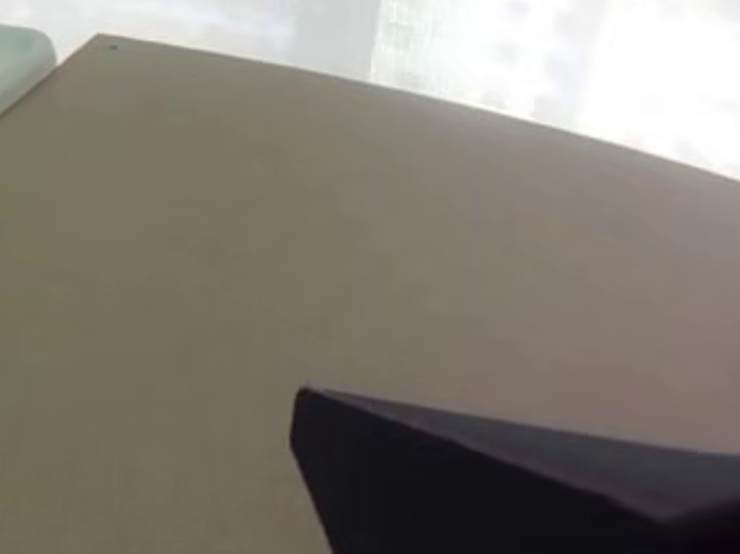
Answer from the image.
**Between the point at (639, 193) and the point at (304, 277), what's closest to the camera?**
Should be the point at (304, 277).

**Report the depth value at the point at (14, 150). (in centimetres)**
Somewhere near 39.4 centimeters.

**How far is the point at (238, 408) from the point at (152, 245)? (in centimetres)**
About 10.8 centimeters.

